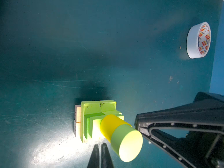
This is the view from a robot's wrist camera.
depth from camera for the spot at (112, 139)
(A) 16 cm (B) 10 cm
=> B
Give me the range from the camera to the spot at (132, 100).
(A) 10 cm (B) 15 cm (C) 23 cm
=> C
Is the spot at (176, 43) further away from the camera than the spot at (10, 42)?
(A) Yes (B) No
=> A
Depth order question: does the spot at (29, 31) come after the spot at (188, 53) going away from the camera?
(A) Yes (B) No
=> B
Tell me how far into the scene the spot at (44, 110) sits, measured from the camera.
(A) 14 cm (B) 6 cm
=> A
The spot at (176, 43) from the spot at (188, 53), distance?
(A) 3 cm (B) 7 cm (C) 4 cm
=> B
